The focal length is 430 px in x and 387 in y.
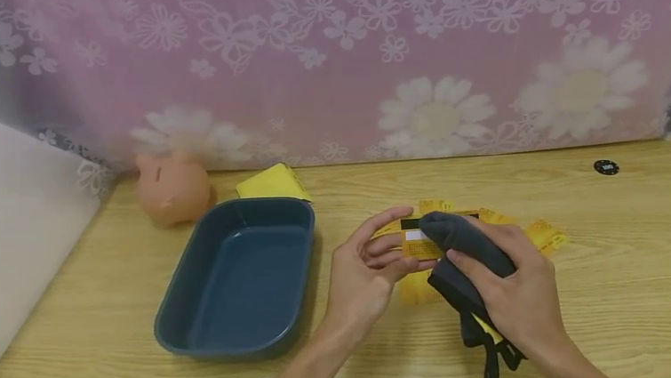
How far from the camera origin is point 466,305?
1.293 feet

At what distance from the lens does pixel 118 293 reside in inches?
24.82

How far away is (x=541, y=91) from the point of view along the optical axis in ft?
2.040

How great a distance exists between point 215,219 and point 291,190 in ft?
0.448

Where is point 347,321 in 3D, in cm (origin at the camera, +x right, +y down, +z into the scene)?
(1.2, 13.2, 39.0)

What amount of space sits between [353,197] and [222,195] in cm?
22.8

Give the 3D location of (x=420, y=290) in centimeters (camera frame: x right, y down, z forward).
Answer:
(11.3, 14.8, 55.4)

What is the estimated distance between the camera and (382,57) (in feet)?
1.923

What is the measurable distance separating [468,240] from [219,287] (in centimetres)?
36.9

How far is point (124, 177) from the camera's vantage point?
2.698 ft

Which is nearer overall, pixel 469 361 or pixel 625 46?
pixel 469 361

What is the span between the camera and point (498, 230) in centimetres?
38.6

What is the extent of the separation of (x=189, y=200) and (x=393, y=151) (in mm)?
335

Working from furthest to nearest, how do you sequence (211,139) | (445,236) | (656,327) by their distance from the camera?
(211,139) > (656,327) > (445,236)

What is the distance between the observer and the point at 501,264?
1.236ft

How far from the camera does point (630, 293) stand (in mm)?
498

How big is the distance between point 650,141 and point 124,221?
3.007 ft

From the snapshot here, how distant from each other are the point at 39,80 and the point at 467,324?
66.3 cm

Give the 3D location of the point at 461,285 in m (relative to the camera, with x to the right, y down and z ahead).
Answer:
(0.120, 0.102, 0.395)

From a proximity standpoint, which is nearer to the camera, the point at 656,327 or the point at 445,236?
the point at 445,236

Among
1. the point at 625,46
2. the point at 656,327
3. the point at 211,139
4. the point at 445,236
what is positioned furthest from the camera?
the point at 211,139

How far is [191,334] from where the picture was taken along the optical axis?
565mm
